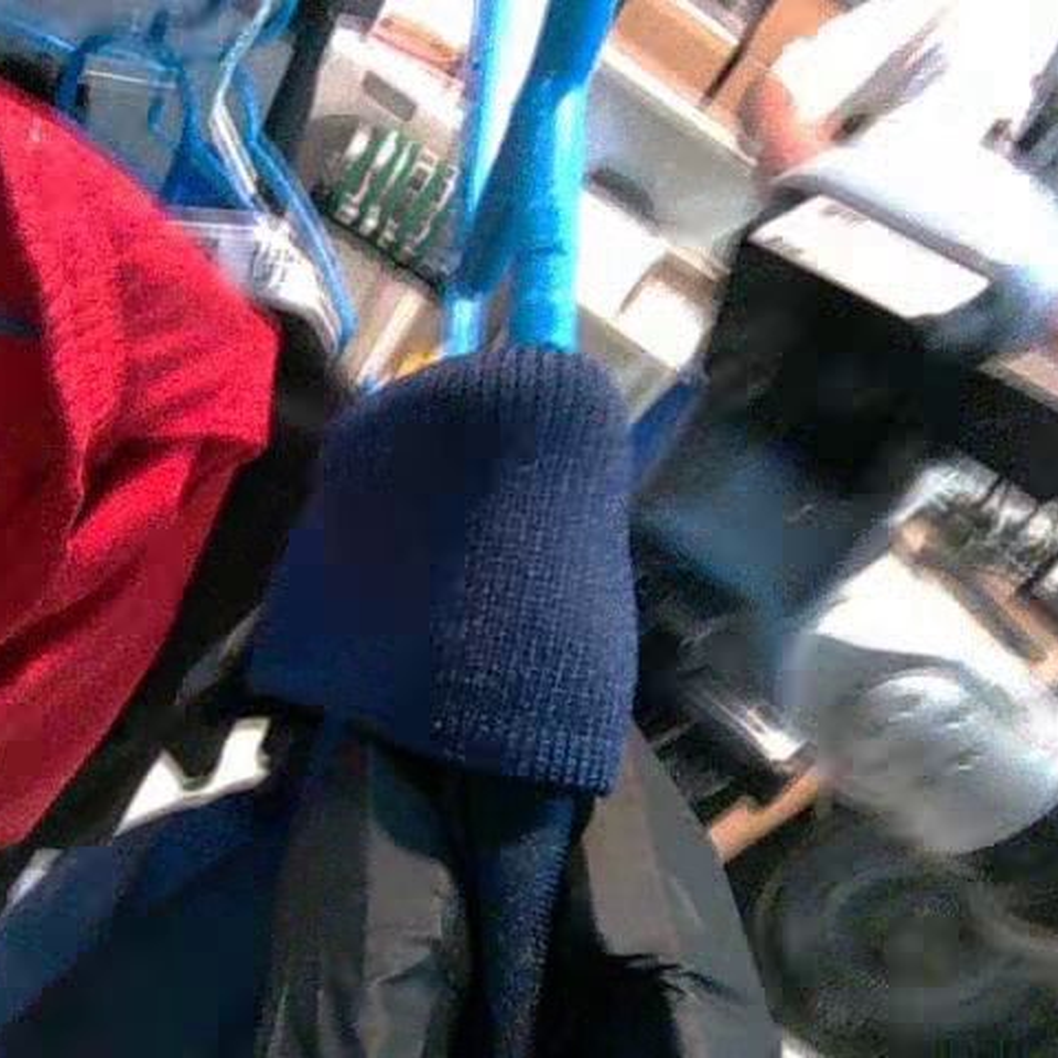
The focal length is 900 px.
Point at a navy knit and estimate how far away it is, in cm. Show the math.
Pixel: (450, 596)
Opposite edges: (426, 755), (512, 352)
Size in pixels = sqrt((512 - 426)^2 + (755 - 352)^2) = 412 px
Actual size ≈ 3.6 cm
Distance = focal length * actual size / size in pixels = 900 * 3.6 / 412 = 7.9 cm
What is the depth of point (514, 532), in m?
0.074
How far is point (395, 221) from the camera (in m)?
1.117
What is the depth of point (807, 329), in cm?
17.0
